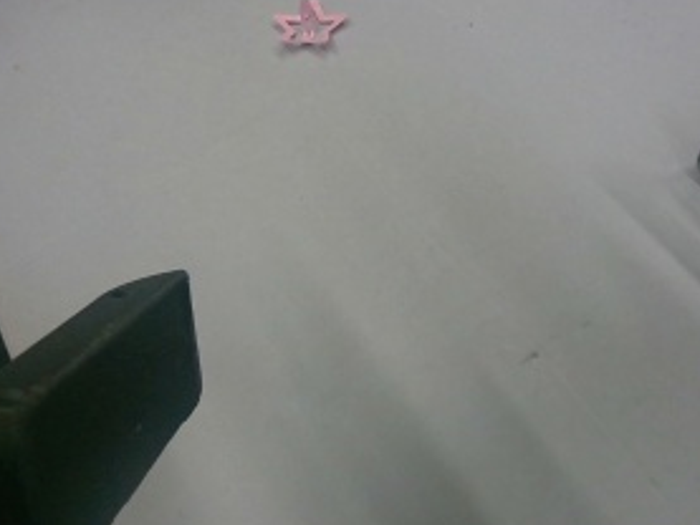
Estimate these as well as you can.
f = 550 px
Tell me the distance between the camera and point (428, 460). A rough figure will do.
about 14 cm
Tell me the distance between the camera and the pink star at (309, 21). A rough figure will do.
about 22 cm
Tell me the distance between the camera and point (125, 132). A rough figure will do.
about 21 cm
